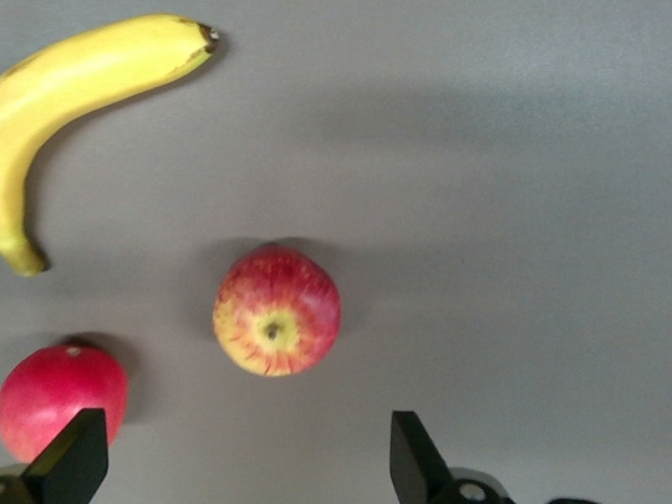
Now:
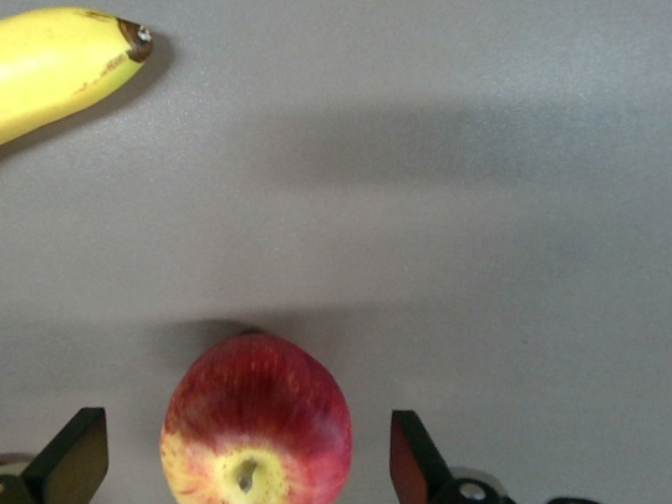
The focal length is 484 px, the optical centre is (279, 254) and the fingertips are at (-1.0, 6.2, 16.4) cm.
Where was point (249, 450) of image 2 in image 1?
[276, 313]
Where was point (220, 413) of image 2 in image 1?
[259, 288]
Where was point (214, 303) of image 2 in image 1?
[246, 225]
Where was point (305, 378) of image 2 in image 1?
[312, 270]
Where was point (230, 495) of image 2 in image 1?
[261, 343]
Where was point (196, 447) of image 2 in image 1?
[241, 309]
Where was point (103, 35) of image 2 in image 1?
[190, 35]
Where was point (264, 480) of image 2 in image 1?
[283, 335]
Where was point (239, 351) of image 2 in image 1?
[269, 252]
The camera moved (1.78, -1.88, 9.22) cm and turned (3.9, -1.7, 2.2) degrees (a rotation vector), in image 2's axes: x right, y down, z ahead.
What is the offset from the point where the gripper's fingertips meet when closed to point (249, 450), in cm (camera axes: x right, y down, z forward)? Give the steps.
Same point in image 1: (276, 313)
Lens distortion: small
Without the rotation = (276, 313) rotated by (-3.9, 1.7, -2.2) degrees = (293, 347)
Shift in y = 347 − 450 = -103 px
Pixels from centre = 347 − 254 = 93 px
Depth = (focal length × move down − pixels from centre × move ahead) ÷ shift = (484 × (-1.88) − 93 × 9.22) ÷ (-103) = (-909.92 − 857.46) ÷ (-103) = -1767.38 ÷ (-103) = 17.2 cm
Right of the camera = (x − centre x) × depth ÷ focal length = (249 − 279) × 17.2 ÷ 484 = -1.1 cm
Down from the camera = (y − centre y) × depth ÷ focal length = (450 − 254) × 17.2 ÷ 484 = 7.0 cm
From the fingertips = (right, down, depth) − fingertips = (-1.1, 7.0, 17.2) − (-1.0, 6.2, 16.4) = (-0.1, 0.8, 0.8) cm
Between the fingers? maybe
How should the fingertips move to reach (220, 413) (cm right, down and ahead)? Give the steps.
Same point in image 1: (259, 288)
Lens distortion: small
Without the rotation = (259, 288) rotated by (-3.9, 1.7, -2.2) degrees = (275, 322)
Shift in y = 322 − 413 = -91 px
Pixels from centre = 322 − 254 = 68 px
Depth = (focal length × move down − pixels from centre × move ahead) ÷ shift = (484 × (-1.88) − 68 × 9.22) ÷ (-91) = (-909.92 − 626.96) ÷ (-91) = -1536.88 ÷ (-91) = 16.9 cm
Right of the camera = (x − centre x) × depth ÷ focal length = (220 − 279) × 16.9 ÷ 484 = -2.1 cm
Down from the camera = (y − centre y) × depth ÷ focal length = (413 − 254) × 16.9 ÷ 484 = 5.6 cm
From the fingertips = (right, down, depth) − fingertips = (-2.1, 5.6, 16.9) − (-1.0, 6.2, 16.4) = (-1.1, -0.6, 0.5) cm
Between the fingers? maybe
